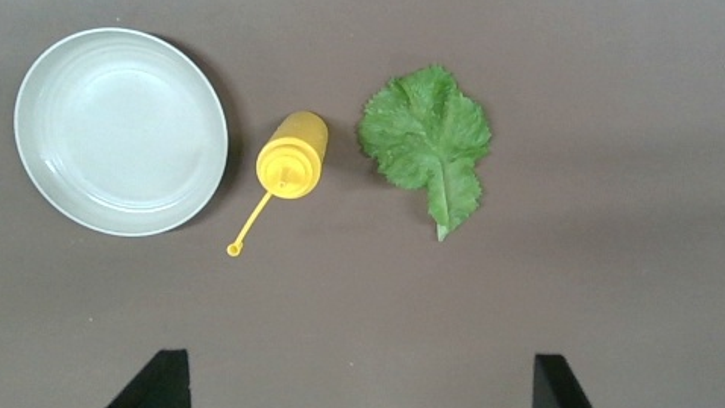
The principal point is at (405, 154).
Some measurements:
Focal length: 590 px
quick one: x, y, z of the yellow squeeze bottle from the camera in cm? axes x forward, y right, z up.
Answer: (43.0, -8.3, -0.3)
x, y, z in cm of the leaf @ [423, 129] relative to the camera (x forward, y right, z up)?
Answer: (54.6, 1.7, 2.3)
